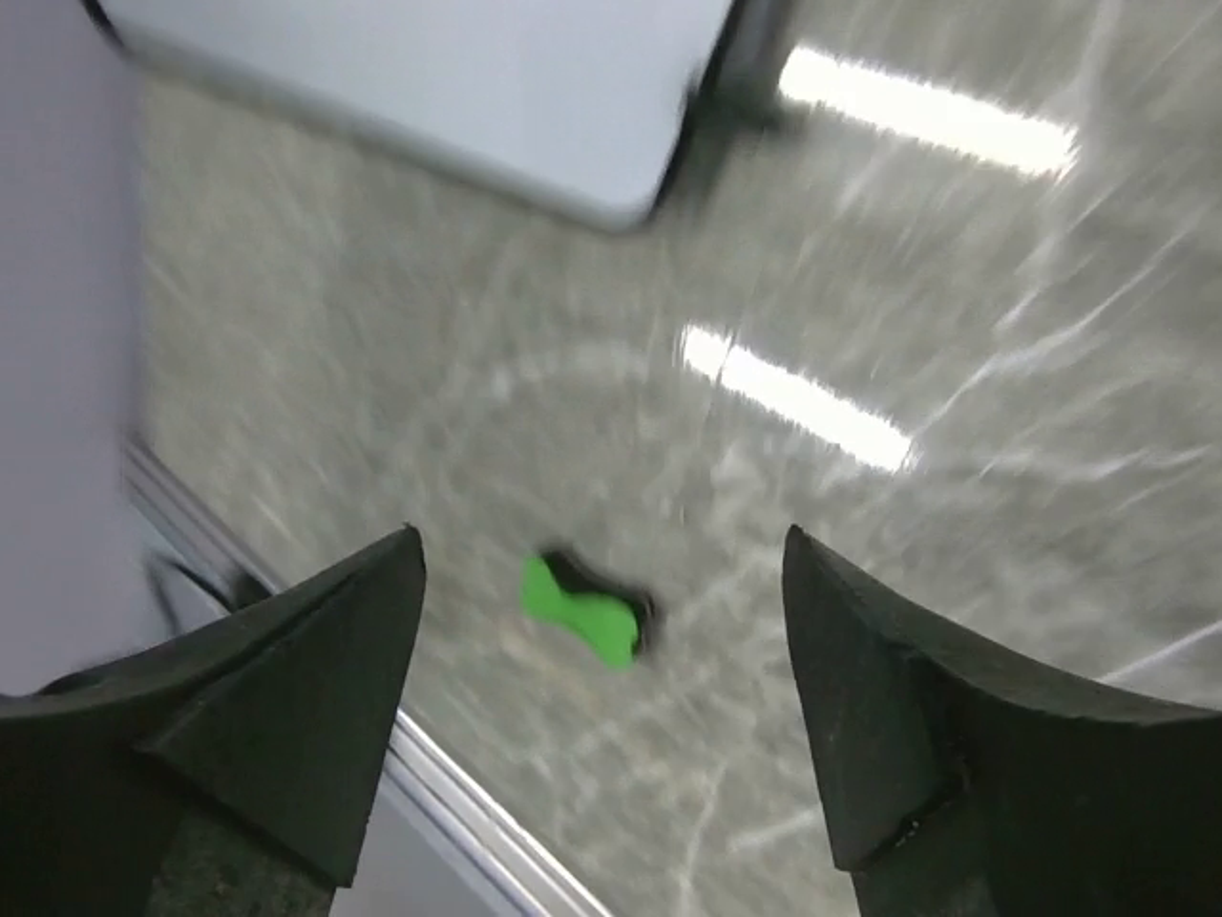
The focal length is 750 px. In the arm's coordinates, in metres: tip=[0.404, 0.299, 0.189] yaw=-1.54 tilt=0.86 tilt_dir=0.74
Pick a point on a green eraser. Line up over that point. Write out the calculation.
Green eraser: at (569, 597)
Spot straight below the gripper: (889, 410)
Offset right in the picture ≈ -0.142 m
Offset up in the picture ≈ -0.109 m
Picture right, in the arm's axes = (cos(yaw), sin(yaw)) = (cos(-1.54), sin(-1.54)) = (0.031, -1.000)
Picture up, in the arm's axes = (-sin(yaw), cos(yaw)) = (1.000, 0.031)
Move = offset right · picture right + offset up · picture up = -0.142 · (0.031, -1.000) + (-0.109) · (1.000, 0.031) = (-0.113, 0.139) m
New position = tip + move = (0.404, 0.299) + (-0.113, 0.139) = (0.291, 0.438) m
Distance to move = √((-0.113)² + 0.139²) = 0.179 m
Lined up already (within 0.02 m)? 0.179 ≥ 0.02, so no
